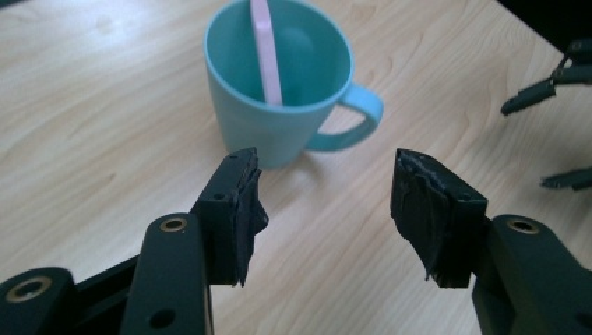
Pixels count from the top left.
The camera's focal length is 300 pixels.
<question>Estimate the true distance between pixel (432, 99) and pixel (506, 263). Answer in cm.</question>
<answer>29.3 centimeters</answer>
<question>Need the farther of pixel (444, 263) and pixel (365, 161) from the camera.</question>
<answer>pixel (365, 161)</answer>
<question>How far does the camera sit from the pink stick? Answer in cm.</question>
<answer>18.2 centimeters</answer>
